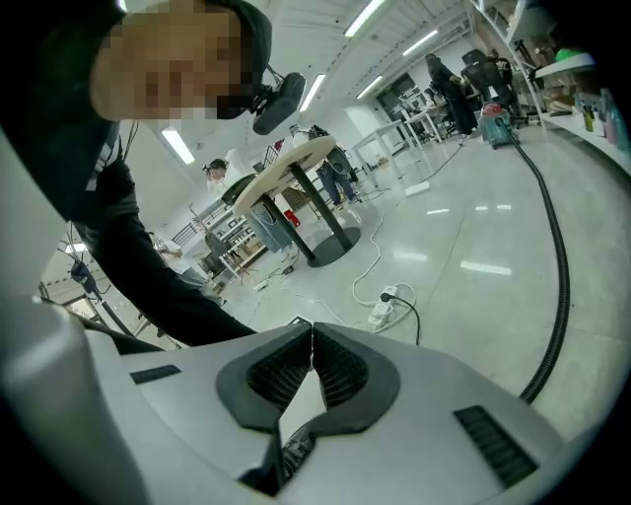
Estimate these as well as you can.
(1) Say the depth of pixel column 286, row 270.
Solution: Roughly 1.57 meters.
(2) Give me the depth of pixel column 248, row 235.
Solution: The depth is 3.57 meters.
(3) Checking: how far is pixel column 374, row 195 from pixel column 432, row 164?
Solution: Looks like 0.90 meters.
(4) Let me know the depth of pixel column 407, row 197.
Solution: Close to 1.19 meters.
(5) I want the one farther from the camera, pixel column 285, row 305 or pixel column 432, row 164.
Solution: Pixel column 432, row 164, I'd say.
(6) Which sits in front relative to the camera, pixel column 224, row 285 or pixel column 374, row 195?
Solution: That's pixel column 374, row 195.
